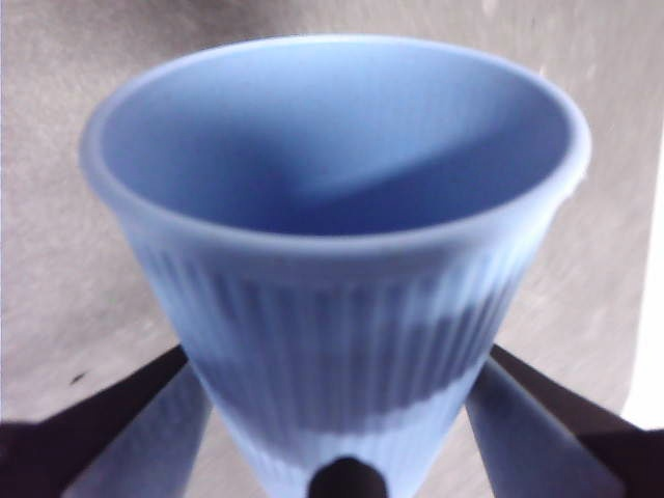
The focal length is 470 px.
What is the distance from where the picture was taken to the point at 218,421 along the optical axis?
0.255 m

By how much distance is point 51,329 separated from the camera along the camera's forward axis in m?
0.190

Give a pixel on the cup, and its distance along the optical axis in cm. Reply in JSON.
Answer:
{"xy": [342, 260], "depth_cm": 5.4}

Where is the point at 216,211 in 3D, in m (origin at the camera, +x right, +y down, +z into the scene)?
(-0.029, -0.009, 0.111)

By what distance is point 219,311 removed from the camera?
6.6 cm

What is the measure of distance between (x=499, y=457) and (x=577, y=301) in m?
0.500

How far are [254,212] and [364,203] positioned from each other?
0.100 ft

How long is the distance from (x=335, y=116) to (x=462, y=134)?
32mm

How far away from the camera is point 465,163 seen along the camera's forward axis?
0.355 ft

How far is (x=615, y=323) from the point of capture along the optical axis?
65.4 cm

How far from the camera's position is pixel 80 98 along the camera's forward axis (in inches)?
6.98

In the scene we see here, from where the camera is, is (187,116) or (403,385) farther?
(187,116)

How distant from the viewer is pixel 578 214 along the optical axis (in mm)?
491

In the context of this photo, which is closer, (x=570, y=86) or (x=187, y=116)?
(x=187, y=116)

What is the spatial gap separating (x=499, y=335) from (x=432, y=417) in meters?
0.382

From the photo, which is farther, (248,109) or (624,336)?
(624,336)

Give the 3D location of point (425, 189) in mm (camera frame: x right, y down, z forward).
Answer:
(22, -15, 120)

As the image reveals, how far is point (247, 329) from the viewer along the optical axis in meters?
0.066
